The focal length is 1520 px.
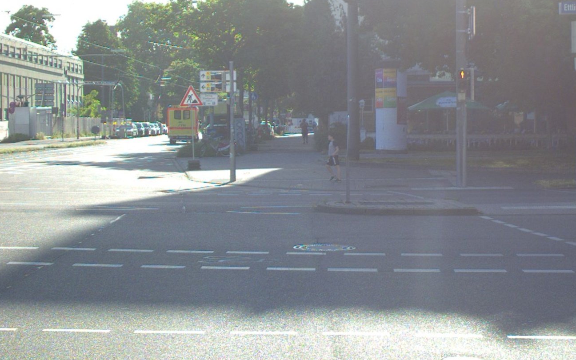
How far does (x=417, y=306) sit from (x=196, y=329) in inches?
95.0

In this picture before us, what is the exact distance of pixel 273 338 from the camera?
37.1 feet

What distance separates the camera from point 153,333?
11.5 metres

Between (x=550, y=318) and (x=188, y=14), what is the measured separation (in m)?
67.4

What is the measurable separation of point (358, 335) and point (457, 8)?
37.9 meters

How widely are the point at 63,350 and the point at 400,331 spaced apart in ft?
8.99

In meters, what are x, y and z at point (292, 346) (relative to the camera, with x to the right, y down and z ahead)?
(0.03, 1.17, 10.83)

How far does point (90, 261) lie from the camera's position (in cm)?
1705

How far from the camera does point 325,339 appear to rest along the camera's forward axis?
37.4 feet

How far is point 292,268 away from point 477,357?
20.3ft

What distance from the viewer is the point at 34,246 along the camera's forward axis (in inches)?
741

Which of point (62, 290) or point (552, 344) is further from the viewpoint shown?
point (62, 290)

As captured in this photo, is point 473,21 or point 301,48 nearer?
point 473,21

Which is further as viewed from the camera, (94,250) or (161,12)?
(161,12)

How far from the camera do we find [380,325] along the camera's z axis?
1206cm

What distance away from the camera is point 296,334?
11.5 m

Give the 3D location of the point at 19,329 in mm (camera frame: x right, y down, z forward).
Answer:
(-2032, 1121, 11623)

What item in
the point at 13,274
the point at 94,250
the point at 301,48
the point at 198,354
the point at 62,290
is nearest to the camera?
the point at 198,354

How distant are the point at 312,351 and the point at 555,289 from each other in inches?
192

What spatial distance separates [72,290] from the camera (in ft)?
46.9

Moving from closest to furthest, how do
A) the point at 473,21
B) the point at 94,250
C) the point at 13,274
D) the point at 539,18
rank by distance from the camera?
the point at 13,274, the point at 94,250, the point at 473,21, the point at 539,18

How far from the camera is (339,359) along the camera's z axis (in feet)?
34.2

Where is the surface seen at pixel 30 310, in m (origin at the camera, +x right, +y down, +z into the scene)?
(-2.13, 1.08, 12.72)
